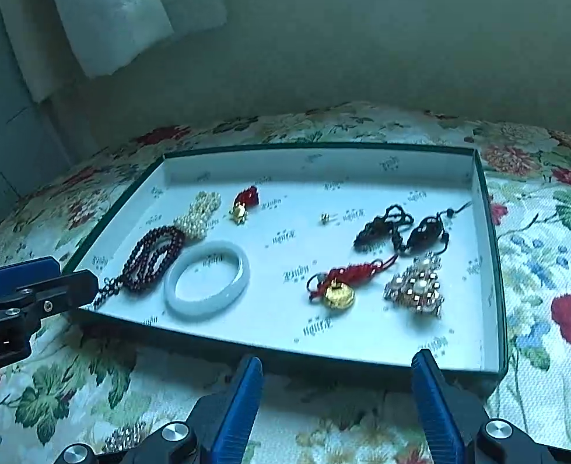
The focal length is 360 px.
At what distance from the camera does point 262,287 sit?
253 mm

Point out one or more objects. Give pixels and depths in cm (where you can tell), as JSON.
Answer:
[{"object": "white bangle", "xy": [208, 280]}, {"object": "pearl brooch", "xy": [415, 285], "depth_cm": 20.3}, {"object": "pearl strand", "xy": [199, 215]}, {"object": "black cord pendant", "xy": [424, 235]}]

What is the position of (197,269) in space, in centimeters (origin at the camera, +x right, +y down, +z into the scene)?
(-7.2, 2.9, 28.3)

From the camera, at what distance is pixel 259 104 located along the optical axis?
0.578 m

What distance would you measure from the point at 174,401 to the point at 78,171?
1.791 ft

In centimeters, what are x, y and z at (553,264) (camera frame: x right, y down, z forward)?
(19.7, 1.9, 21.0)

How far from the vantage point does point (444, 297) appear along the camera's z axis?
8.34 inches

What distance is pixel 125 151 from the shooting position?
23.27 inches

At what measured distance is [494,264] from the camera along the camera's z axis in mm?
187

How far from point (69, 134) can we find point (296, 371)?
0.848 meters

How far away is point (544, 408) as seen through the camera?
0.460 ft

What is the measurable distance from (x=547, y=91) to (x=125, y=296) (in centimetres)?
62.4

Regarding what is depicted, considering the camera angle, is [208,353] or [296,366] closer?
[296,366]

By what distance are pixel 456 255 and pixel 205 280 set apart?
18.9 centimetres

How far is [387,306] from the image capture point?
0.218m

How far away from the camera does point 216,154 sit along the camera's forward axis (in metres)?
0.370

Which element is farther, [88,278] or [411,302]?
[411,302]

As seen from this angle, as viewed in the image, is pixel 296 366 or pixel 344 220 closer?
pixel 296 366
